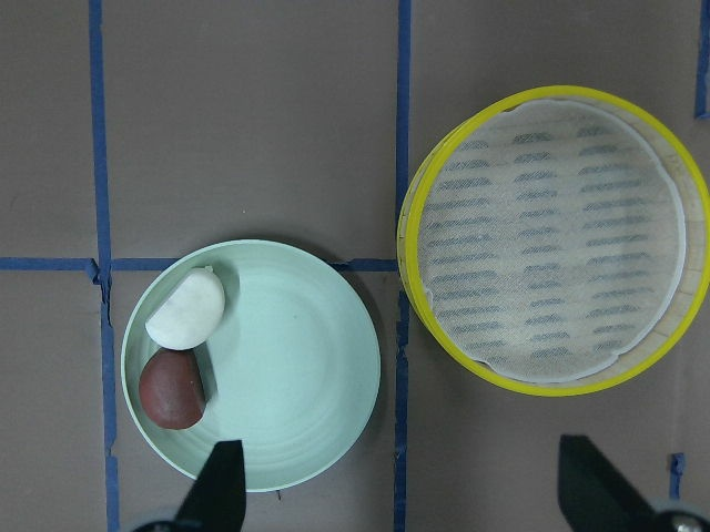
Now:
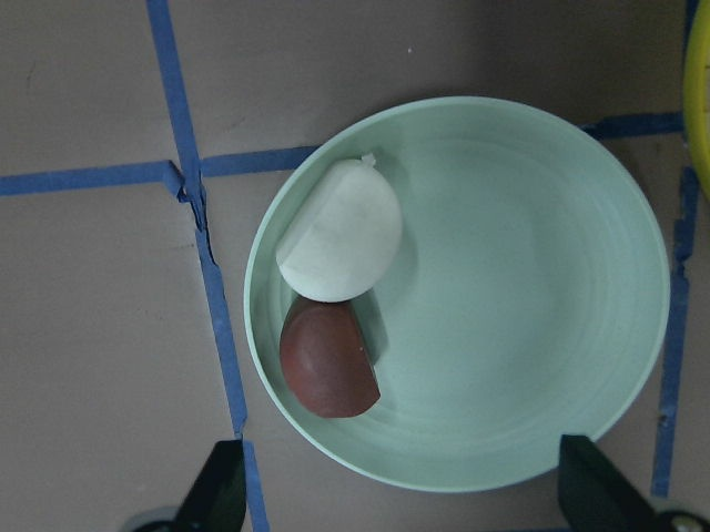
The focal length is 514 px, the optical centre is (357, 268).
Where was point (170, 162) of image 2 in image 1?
[92, 259]
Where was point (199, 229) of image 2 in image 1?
[103, 302]
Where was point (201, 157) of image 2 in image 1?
[112, 258]
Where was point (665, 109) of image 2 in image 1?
[385, 257]
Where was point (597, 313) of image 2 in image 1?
[347, 375]
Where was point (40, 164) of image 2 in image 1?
[8, 252]
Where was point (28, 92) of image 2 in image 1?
[10, 209]
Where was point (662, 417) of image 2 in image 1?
[396, 452]
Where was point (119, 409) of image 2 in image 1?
[24, 425]
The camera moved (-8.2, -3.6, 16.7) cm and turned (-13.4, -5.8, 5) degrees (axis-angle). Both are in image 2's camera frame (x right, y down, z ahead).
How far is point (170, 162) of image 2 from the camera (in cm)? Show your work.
Same point in image 1: (92, 259)
Lens distortion: small
Corrected for the turn = (92, 259) rotated by (13.4, 5.8, -5) degrees = (144, 160)
Shift in x = 144 - 170 = -26 px
Pixels from centre = 144 - 357 = -213 px
Depth = (focal length * move right - pixels from centre * move ahead) / shift = (514 * (-8.2) - (-213) * 16.7) / (-26) = (-4214.8 - (-3557.1)) / (-26) = -657.7 / (-26) = 25.3 cm
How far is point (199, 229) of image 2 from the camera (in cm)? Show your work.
Same point in image 1: (103, 302)
Lens distortion: small
Corrected for the turn = (103, 302) rotated by (13.4, 5.8, -5) degrees = (162, 201)
Shift in x = 162 - 199 = -37 px
Pixels from centre = 162 - 357 = -195 px
Depth = (focal length * move right - pixels from centre * move ahead) / shift = (514 * (-8.2) - (-195) * 16.7) / (-37) = (-4214.8 - (-3256.5)) / (-37) = -958.3 / (-37) = 25.9 cm
